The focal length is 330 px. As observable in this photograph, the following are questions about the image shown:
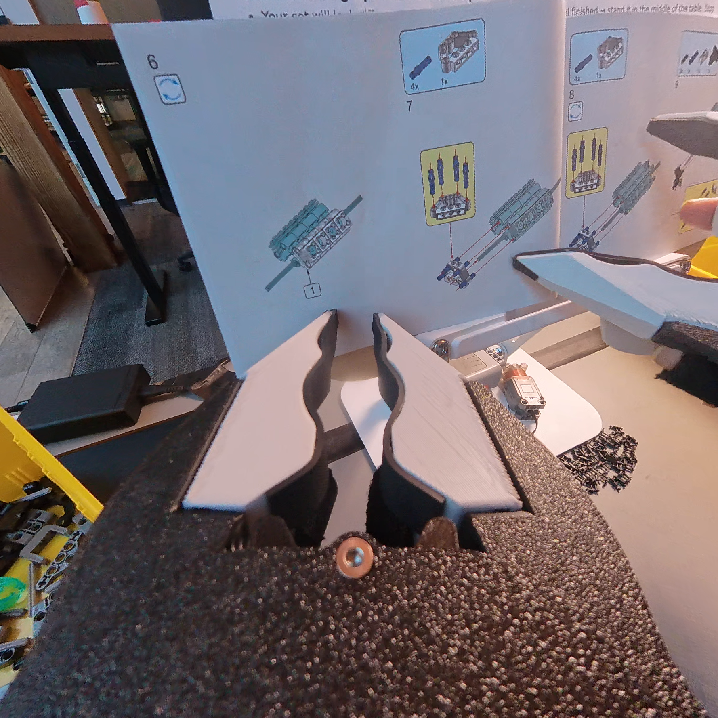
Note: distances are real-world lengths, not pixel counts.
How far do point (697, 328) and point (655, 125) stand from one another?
12.3cm

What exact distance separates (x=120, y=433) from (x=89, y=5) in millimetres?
1498

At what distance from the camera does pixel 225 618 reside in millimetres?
46

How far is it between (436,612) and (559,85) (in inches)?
7.98

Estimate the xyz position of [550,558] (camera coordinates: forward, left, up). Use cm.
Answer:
(5.7, -3.3, -3.4)

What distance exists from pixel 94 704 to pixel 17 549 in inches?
12.69

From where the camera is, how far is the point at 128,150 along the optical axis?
3372mm

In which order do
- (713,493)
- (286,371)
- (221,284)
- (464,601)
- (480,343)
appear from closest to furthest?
(464,601), (286,371), (221,284), (480,343), (713,493)

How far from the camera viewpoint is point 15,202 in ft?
5.28

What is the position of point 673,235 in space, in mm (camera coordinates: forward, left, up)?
(217, -211, 84)

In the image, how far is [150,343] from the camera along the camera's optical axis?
4.820 feet

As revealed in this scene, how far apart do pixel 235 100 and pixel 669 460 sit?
406mm

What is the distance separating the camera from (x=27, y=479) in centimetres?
28.3

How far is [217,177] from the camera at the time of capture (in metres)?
0.12

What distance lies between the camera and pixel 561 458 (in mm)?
294

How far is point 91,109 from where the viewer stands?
2.59m

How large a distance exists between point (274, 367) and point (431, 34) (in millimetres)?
141

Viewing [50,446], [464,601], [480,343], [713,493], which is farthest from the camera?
[50,446]

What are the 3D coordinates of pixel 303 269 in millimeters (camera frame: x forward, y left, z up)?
(139, 24, 39)

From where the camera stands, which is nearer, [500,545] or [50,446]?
[500,545]

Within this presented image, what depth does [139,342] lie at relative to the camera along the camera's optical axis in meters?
1.48

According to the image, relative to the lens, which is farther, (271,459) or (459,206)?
(459,206)
